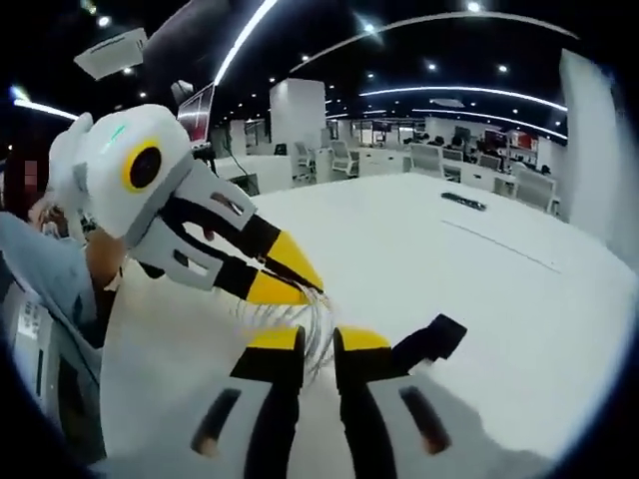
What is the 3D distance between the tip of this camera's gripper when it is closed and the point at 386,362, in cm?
5.7

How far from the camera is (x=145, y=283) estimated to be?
26.7 cm

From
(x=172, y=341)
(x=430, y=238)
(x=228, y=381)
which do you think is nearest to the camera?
(x=228, y=381)

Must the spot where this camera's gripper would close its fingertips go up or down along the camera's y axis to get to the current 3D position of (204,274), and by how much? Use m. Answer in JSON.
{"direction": "up", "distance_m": 0.030}

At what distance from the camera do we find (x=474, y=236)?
0.402m

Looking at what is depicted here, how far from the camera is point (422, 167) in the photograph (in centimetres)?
220.7

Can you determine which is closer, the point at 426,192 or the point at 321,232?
the point at 321,232

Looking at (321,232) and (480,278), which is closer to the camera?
(480,278)

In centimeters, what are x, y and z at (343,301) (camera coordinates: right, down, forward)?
(3.2, 7.9, 25.3)

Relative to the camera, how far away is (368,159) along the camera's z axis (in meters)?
2.979

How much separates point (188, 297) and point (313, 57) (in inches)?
193.86

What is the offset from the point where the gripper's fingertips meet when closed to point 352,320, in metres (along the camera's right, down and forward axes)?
(0.028, 0.038, 0.096)

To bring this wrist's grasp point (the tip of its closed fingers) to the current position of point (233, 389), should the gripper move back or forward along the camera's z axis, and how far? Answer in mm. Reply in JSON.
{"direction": "back", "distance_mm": 71}

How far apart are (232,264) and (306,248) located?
24.4 centimetres

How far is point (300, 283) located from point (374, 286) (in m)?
0.158

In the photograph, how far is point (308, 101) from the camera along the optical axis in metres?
4.172

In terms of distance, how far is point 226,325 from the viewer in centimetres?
21.2

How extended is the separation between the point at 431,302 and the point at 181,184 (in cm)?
29.5

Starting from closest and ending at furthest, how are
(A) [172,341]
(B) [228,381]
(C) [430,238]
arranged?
1. (B) [228,381]
2. (A) [172,341]
3. (C) [430,238]

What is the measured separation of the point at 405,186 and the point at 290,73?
196.38 inches

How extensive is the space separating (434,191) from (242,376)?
92.1 centimetres

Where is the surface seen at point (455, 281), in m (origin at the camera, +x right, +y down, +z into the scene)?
(0.210, 0.066, 0.269)

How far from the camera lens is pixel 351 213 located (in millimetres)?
536

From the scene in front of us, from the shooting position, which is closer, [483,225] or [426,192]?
[483,225]

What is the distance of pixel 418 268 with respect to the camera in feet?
1.005

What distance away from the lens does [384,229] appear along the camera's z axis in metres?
0.447

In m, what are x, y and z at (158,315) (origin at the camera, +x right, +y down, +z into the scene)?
(-0.216, 0.104, 0.209)
